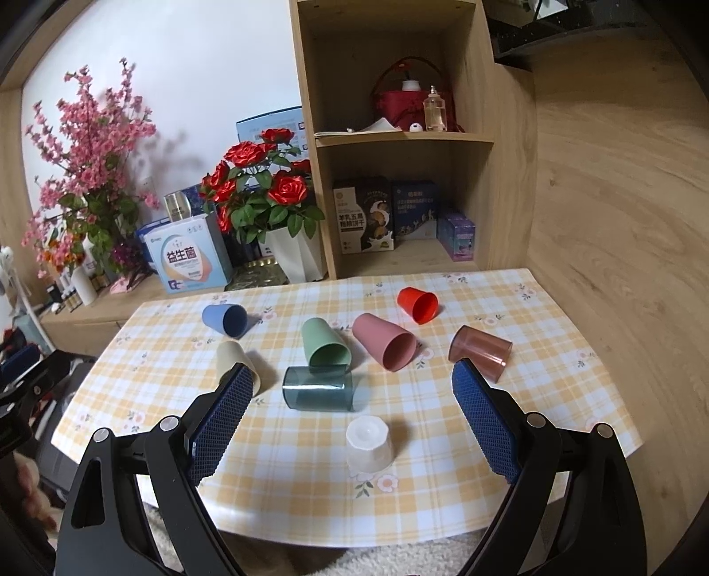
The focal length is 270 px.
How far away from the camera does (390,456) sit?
11.44 inches

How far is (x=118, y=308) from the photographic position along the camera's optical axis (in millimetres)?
815

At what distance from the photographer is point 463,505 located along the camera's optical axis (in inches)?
9.15

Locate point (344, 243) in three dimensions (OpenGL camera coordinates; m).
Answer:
(-0.018, 0.160, -0.866)

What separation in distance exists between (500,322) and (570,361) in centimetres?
17.2

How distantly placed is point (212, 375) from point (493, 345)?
0.493 metres

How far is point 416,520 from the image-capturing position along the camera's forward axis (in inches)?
9.02

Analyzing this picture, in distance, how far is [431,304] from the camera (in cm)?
53.3

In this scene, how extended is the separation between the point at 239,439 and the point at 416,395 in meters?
0.276

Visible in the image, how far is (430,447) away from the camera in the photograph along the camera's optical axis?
312 millimetres

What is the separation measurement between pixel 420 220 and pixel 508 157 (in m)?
0.411

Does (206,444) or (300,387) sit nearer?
(206,444)

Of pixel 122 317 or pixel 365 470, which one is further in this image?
pixel 122 317

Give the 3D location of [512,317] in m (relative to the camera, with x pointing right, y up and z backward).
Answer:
(0.340, -0.049, -0.501)

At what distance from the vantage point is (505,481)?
24.3 cm

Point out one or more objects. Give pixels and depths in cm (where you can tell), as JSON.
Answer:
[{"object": "checked tablecloth", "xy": [443, 501], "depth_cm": 24.3}, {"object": "white cup", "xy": [369, 445], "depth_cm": 26.6}, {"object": "wood wall", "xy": [621, 221]}]

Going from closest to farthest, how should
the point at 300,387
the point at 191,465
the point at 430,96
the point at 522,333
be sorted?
1. the point at 191,465
2. the point at 300,387
3. the point at 522,333
4. the point at 430,96

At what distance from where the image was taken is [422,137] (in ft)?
1.637
